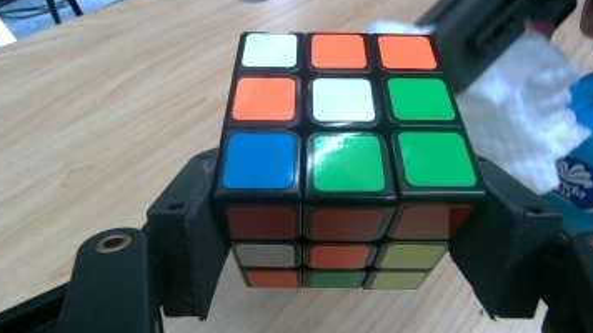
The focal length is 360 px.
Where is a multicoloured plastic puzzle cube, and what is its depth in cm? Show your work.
Location: (348, 190)
Edge pixels: (219, 161), (475, 161)
Apparent span = 475 - 219 = 256 px
True span: about 4.9 cm
Depth = focal length * true span / apparent span = 360 * 4.9 / 256 = 6.9 cm
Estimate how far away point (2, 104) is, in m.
0.27
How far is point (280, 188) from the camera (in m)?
0.07
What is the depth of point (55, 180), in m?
0.23
